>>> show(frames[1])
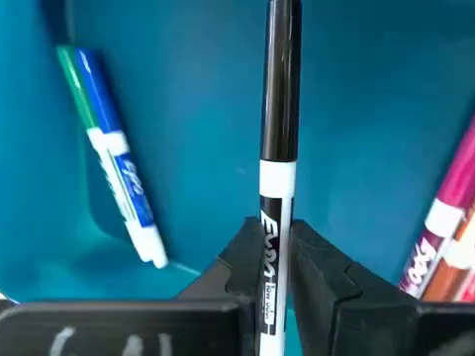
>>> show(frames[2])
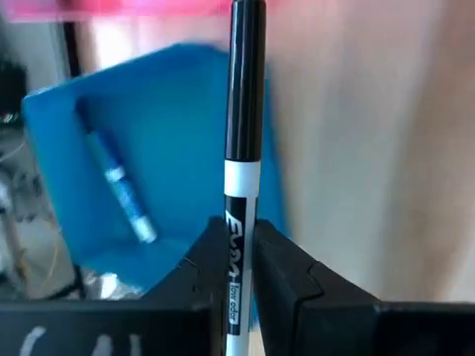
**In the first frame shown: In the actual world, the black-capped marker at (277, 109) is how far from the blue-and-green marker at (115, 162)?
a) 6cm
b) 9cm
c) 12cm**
c)

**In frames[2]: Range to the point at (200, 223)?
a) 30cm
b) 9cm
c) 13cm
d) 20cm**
a)

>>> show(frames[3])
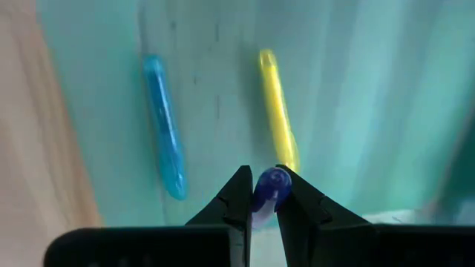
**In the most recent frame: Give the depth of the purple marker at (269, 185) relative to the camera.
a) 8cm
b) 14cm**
a)

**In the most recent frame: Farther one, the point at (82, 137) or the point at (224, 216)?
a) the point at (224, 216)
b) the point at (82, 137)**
b)

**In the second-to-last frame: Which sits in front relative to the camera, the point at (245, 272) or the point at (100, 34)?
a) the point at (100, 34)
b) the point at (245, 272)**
b)

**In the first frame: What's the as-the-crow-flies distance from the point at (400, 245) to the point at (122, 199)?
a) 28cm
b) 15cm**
b)

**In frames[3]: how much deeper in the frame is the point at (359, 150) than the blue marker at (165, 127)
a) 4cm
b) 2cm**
a)

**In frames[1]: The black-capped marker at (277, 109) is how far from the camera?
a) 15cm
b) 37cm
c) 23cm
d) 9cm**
d)

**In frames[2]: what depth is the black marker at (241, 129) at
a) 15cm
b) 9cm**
b)

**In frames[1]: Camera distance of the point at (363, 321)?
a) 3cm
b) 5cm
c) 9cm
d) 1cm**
b)

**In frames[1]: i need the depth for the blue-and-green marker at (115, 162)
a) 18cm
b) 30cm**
a)

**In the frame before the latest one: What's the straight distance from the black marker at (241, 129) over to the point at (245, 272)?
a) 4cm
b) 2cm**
a)

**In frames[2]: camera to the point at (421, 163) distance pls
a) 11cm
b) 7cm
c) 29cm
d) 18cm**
d)

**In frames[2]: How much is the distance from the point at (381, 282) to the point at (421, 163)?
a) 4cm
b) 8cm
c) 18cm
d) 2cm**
b)

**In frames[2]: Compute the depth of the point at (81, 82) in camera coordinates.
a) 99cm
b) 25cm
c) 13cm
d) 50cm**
b)

